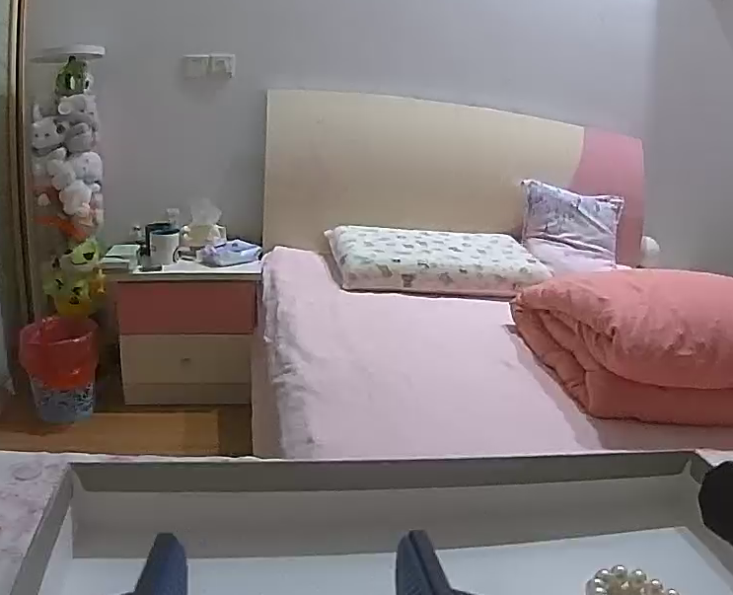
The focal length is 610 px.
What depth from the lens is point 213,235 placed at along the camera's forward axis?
1.976 m

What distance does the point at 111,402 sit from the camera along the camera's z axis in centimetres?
186.3

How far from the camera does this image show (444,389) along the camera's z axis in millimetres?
1171

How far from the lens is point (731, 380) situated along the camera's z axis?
1076mm

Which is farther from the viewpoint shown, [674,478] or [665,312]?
[665,312]

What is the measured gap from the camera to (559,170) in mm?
2195

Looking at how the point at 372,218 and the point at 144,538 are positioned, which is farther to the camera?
the point at 372,218

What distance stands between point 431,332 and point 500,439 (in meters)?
0.491

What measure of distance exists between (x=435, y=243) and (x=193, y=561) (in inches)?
70.09

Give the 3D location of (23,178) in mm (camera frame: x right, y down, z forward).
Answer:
(-1162, -459, 1839)

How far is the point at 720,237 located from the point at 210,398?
232.8 cm

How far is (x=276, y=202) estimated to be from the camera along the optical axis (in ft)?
6.730

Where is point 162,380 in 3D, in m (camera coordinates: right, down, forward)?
(-0.650, 0.255, 1.847)

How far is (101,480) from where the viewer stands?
0.232 metres

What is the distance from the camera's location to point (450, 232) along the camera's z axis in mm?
2094

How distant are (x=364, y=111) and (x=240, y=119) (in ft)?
1.396

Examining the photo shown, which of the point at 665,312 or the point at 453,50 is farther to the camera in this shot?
the point at 453,50
